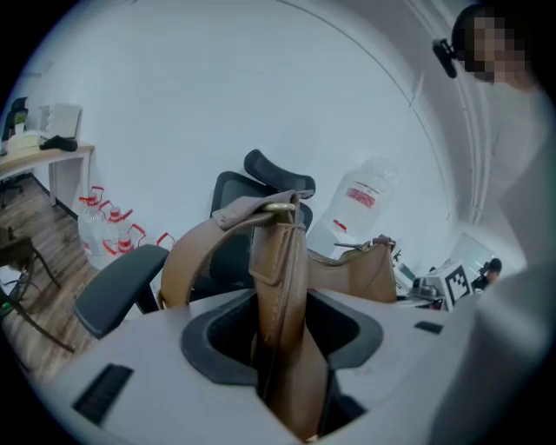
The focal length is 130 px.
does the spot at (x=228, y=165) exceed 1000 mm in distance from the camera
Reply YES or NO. NO.
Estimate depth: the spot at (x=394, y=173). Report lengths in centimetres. 57.2 cm.
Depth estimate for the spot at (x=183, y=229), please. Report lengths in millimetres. 630 mm.
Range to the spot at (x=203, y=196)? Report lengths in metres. 0.626 m.
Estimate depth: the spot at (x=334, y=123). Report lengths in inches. 24.2 in.
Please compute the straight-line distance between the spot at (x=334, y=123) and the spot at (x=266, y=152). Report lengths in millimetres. 434 mm.
